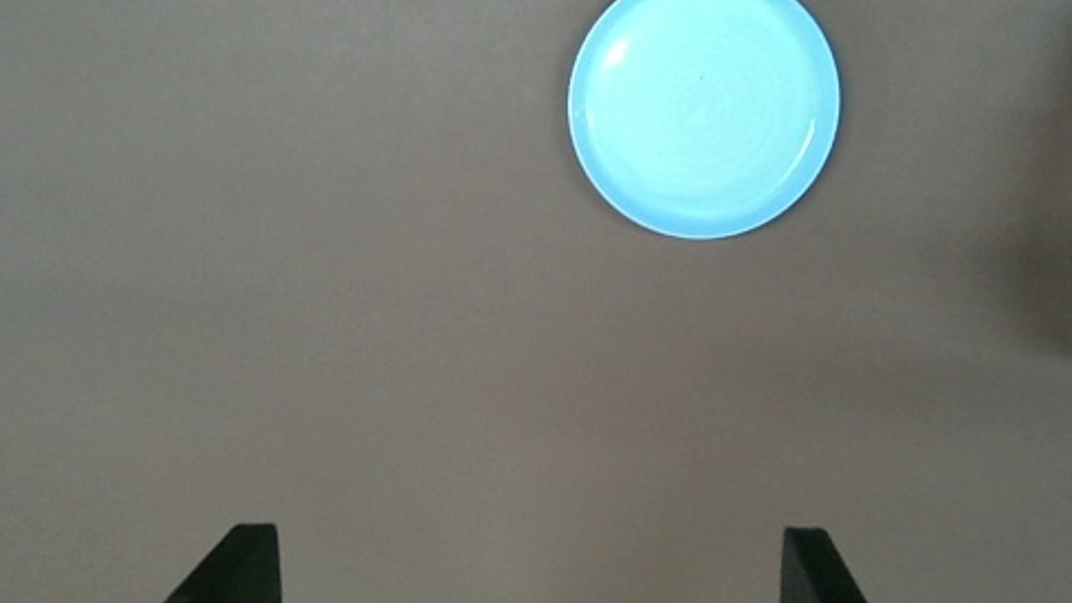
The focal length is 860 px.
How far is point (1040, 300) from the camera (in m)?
0.602
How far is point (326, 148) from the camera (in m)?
0.646
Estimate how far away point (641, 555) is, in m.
0.672
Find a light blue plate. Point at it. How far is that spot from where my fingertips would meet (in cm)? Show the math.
Where the fingertips would meet: at (530, 576), depth ≈ 16.4 cm
Light blue plate: at (705, 89), depth ≈ 59.8 cm
Ahead = object depth - fingertip depth = 59.8 - 16.4 = 43.4 cm
Right of the fingertips ≈ 9.5 cm
Down from the fingertips ≈ -17.8 cm
Distance = √(ahead² + right² + down²) = √(43.4² + 9.5² + (-17.8)²) = 47.9 cm
